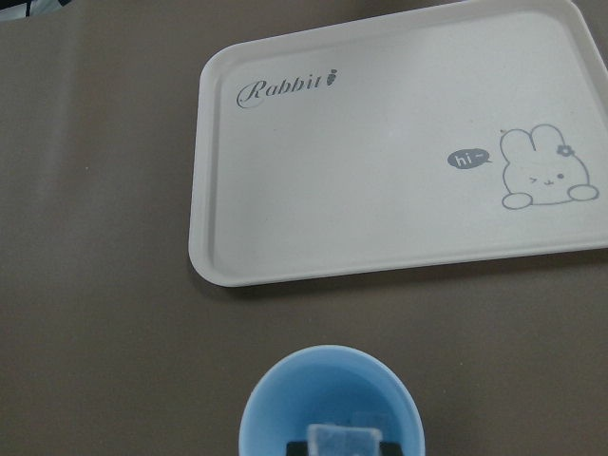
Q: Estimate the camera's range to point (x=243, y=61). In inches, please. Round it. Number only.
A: 15
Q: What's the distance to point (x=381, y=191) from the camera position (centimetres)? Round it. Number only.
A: 31
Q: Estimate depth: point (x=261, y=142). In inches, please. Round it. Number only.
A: 14
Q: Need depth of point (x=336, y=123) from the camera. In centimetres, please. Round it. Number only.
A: 35
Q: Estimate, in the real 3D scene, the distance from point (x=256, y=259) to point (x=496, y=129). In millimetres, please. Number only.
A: 197
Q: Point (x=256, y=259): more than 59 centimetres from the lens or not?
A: No
